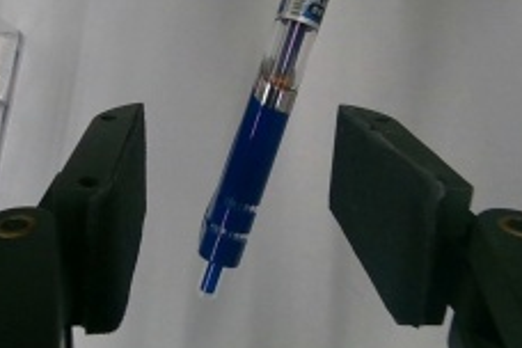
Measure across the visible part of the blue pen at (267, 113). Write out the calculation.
True size ≈ 1.1 cm
Edge pixels: (247, 106), (286, 120)
Apparent size = sqrt((286 - 247)^2 + (120 - 106)^2) = 41 px
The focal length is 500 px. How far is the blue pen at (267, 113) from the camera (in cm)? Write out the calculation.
Distance = focal length * true size / apparent size = 500 * 1.1 / 41 = 13.4 cm
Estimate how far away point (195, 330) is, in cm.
20.1
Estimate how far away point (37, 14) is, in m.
0.266
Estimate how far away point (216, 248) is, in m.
0.134
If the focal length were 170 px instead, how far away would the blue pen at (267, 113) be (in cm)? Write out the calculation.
Distance = focal length * true size / apparent size = 170 * 1.1 / 41 = 4.6 cm
